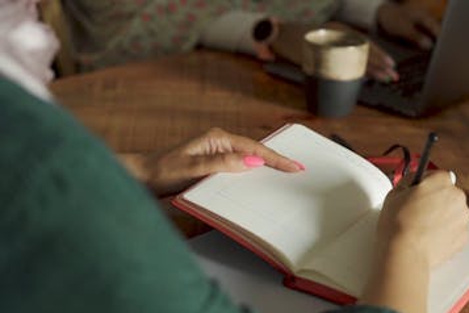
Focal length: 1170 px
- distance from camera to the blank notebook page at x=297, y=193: 103 cm
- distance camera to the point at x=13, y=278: 67 cm
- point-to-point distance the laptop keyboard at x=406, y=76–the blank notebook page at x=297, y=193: 44 cm
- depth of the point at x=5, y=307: 68 cm
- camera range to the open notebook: 101 cm
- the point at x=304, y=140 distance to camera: 111 cm
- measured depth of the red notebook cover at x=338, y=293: 95 cm
